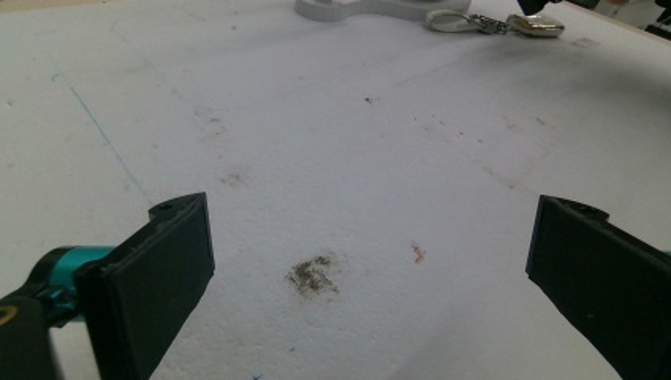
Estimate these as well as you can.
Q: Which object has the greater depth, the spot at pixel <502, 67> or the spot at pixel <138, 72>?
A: The spot at pixel <502, 67>
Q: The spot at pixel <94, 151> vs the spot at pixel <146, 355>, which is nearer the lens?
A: The spot at pixel <146, 355>
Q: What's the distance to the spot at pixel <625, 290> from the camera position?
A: 69 mm
